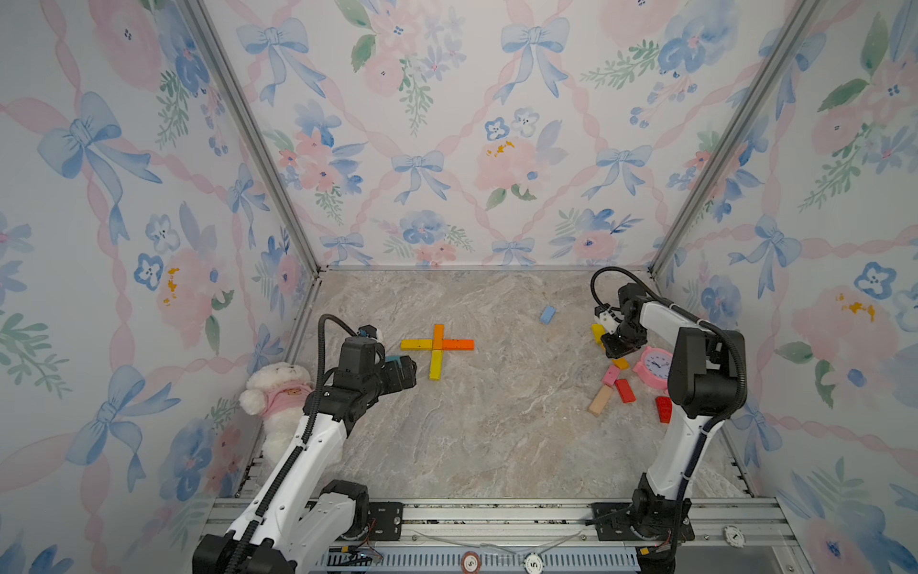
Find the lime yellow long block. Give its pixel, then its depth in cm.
(436, 359), 99.7 cm
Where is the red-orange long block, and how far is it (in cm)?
(448, 344), 102.6 cm
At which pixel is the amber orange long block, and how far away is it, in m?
(440, 335), 1.054 m
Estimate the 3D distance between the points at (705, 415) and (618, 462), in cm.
32.6
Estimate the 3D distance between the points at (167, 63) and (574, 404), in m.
1.114
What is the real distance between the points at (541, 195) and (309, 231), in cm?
73.2
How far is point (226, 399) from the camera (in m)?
0.805
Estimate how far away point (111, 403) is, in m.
0.536
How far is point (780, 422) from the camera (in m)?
0.770
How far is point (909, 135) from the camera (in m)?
0.548
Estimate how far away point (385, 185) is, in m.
1.023
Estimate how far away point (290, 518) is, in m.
0.435
